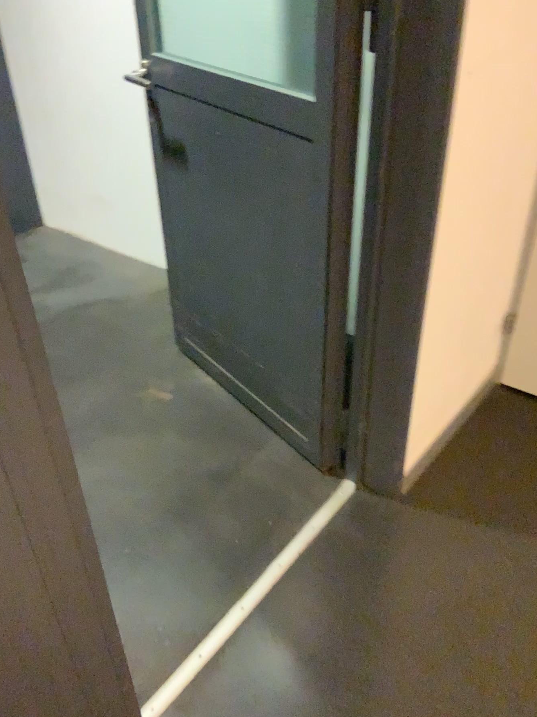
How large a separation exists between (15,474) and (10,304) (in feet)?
0.76

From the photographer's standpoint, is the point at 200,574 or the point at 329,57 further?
the point at 200,574

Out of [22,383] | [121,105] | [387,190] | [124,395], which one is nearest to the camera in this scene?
[22,383]

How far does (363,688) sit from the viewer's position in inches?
55.2

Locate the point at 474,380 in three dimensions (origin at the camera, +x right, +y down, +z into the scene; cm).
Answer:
(67, 7, 211)

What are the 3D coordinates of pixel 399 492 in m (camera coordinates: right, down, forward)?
(0.37, 0.37, 1.83)

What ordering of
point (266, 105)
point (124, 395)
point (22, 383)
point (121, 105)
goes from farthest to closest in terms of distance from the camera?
1. point (121, 105)
2. point (124, 395)
3. point (266, 105)
4. point (22, 383)

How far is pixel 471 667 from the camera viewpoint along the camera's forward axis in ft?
4.71

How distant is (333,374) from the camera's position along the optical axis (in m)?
1.70

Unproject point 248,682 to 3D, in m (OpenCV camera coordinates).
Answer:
(-0.04, 0.70, 1.42)

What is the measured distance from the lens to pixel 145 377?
7.64 ft

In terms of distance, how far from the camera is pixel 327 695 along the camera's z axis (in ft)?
4.57

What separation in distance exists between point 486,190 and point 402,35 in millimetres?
514

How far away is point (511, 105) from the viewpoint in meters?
1.50

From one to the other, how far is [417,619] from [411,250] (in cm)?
85

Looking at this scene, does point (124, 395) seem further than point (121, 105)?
No

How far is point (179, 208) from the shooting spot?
204 centimetres

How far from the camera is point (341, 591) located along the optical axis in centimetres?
160

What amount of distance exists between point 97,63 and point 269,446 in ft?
5.87

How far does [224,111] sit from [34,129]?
6.26 ft

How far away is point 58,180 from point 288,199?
6.81 ft

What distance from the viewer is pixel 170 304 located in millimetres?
2387

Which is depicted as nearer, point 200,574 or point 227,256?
point 200,574
